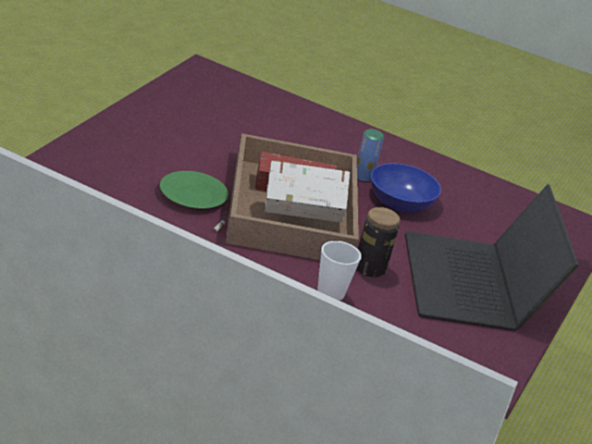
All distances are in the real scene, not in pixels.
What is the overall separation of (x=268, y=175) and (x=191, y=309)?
58.1 centimetres

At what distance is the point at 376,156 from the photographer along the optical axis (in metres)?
3.305

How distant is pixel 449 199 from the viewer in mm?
3357

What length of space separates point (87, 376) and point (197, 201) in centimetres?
50.3

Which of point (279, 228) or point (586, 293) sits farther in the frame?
point (586, 293)

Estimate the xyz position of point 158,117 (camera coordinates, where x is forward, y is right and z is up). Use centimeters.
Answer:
(341.6, -36.6, 27.7)

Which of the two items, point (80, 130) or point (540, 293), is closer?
point (540, 293)

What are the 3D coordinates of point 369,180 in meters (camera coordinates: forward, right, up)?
(3.343, 0.192, 0.107)

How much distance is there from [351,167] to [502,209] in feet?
1.403

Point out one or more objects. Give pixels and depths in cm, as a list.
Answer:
- jar [377, 241]: 292.0 cm
- box [307, 191]: 301.9 cm

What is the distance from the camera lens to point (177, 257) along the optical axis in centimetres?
264.4

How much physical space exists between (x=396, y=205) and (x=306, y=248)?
33.2 cm

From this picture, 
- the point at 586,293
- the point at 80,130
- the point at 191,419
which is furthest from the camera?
the point at 586,293

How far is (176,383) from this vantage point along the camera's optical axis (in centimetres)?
279.4

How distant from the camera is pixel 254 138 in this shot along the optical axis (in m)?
3.270

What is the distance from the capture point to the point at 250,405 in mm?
2725

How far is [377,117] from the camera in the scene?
544.3 cm

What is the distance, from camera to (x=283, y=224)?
295.4 centimetres
